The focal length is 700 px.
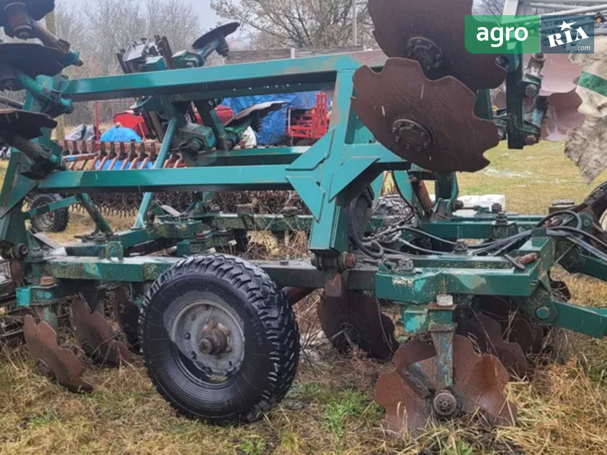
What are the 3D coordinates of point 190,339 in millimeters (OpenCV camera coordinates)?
(-514, 510, 3178)

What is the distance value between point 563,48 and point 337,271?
4653mm

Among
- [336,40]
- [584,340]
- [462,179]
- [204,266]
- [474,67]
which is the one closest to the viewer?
[474,67]

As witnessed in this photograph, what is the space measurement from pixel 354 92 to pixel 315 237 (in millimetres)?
749

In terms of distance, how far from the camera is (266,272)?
3.25 m

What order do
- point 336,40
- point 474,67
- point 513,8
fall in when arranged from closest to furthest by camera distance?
point 474,67 → point 513,8 → point 336,40

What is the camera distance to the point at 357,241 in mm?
3328

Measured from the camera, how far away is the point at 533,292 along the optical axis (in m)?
2.99

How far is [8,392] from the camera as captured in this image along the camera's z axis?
3.62 meters

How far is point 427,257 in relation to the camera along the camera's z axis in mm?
3109

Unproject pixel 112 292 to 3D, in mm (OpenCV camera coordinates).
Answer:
(-1198, 409, 4371)

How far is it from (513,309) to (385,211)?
6.21ft

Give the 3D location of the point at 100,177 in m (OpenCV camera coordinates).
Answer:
(-1.10, -0.27, 3.79)

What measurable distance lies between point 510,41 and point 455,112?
0.59m

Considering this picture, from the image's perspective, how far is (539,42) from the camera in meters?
3.19

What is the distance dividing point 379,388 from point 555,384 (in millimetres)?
853

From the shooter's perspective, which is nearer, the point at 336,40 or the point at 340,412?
the point at 340,412

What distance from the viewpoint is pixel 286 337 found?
9.65 feet

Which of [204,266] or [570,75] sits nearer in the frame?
[204,266]

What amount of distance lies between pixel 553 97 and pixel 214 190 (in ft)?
6.84

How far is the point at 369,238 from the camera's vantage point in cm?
372

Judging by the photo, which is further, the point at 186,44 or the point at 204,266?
the point at 186,44

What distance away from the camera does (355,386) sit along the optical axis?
356 centimetres
